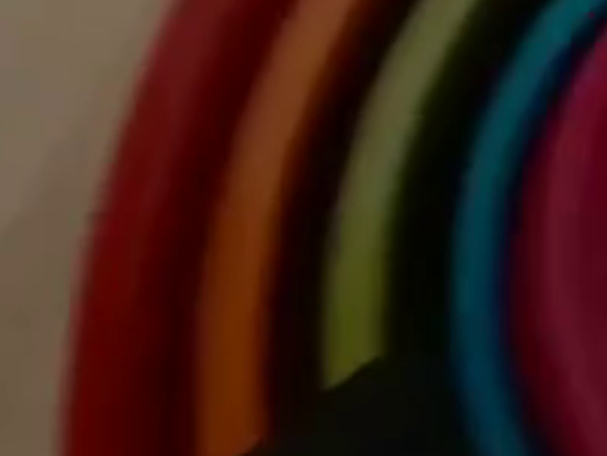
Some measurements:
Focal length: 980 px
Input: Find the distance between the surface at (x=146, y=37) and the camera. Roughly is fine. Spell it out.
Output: Twenty-three centimetres.
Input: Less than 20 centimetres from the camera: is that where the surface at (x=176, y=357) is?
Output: Yes.
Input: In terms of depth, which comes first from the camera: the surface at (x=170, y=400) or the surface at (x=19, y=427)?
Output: The surface at (x=170, y=400).
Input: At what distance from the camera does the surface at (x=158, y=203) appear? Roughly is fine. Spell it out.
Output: Thirteen centimetres.
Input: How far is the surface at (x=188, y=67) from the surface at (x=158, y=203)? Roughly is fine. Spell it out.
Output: Two centimetres.
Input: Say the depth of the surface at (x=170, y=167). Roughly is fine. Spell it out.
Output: Thirteen centimetres.
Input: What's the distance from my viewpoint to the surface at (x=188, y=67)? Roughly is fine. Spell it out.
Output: Thirteen centimetres.
